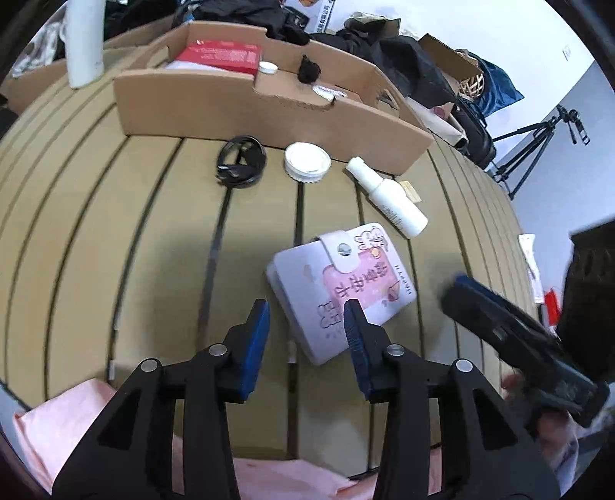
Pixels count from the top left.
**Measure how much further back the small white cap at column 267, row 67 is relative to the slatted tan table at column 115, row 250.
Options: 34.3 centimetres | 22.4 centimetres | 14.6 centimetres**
14.6 centimetres

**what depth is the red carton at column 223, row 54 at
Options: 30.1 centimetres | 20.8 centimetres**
20.8 centimetres

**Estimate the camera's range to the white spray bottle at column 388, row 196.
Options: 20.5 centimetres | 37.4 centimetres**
20.5 centimetres

